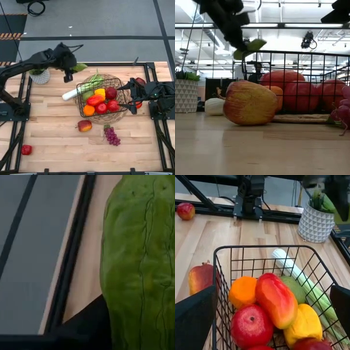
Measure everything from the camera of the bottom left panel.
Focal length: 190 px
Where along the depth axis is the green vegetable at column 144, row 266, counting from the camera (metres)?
0.070
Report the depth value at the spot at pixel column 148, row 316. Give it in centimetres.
7.1
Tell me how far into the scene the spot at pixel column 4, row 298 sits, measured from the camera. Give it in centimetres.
149.1
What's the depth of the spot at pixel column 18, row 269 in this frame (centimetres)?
152.9
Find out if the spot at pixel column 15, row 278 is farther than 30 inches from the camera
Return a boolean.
true
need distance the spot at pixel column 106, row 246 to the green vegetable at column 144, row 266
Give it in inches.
0.7
